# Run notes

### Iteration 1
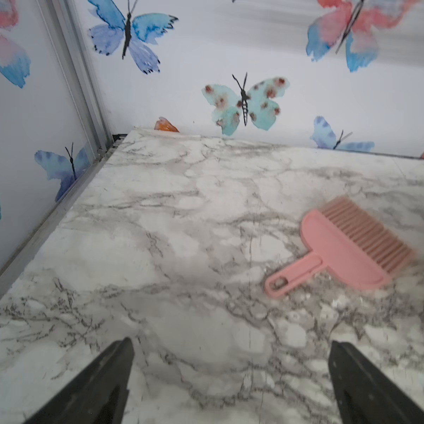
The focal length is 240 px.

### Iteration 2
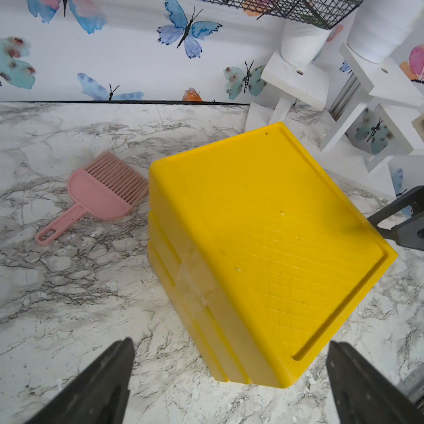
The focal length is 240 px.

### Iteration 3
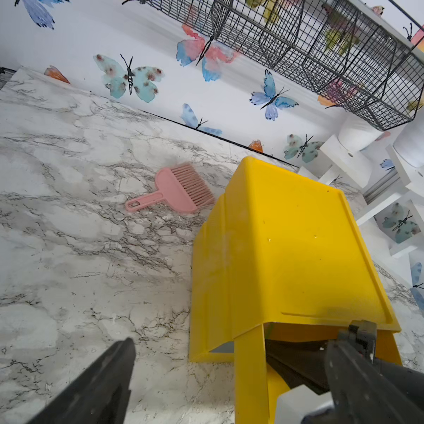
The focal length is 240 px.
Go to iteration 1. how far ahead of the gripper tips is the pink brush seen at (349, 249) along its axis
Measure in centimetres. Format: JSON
{"result_cm": 18}
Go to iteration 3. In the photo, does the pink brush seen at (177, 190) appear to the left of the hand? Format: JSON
{"result": true}
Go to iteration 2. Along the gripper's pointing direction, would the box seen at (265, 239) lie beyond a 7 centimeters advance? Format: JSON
{"result": true}
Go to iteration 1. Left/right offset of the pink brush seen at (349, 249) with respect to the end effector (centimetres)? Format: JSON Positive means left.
{"left_cm": -14}
